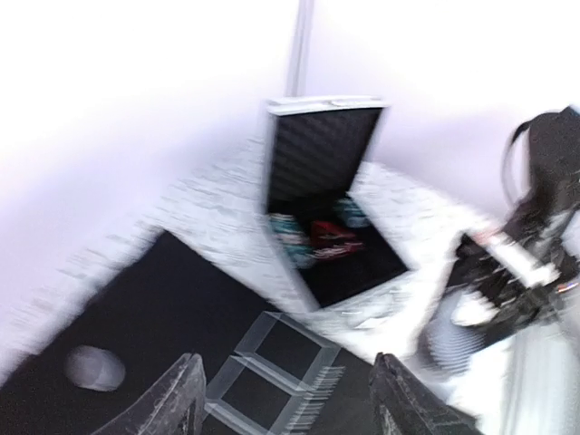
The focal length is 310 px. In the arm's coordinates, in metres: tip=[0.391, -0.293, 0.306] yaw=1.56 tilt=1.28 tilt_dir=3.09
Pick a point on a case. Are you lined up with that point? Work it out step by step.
Case: pixel (319, 136)
Spot straight below the gripper: below the image
Gap right in the image ≈ 0.065 m
Gap up in the image ≈ 0.389 m
Image right, in the arm's axes = (cos(yaw), sin(yaw)) = (cos(1.56), sin(1.56)) = (0.011, 1.000)
Image up, in the arm's axes = (-sin(yaw), cos(yaw)) = (-1.000, 0.011)
Move = gap right × image right + gap up × image up = 0.065 × (0.011, 1.000) + 0.389 × (-1.000, 0.011) = (-0.388, 0.069) m
New position = tip + move = (0.391, -0.293) + (-0.388, 0.069) = (0.003, -0.224) m
Length of the move = √((-0.388)² + 0.069²) = 0.394 m
Lined up (within 0.02 m)? 0.394 ≥ 0.02, so no
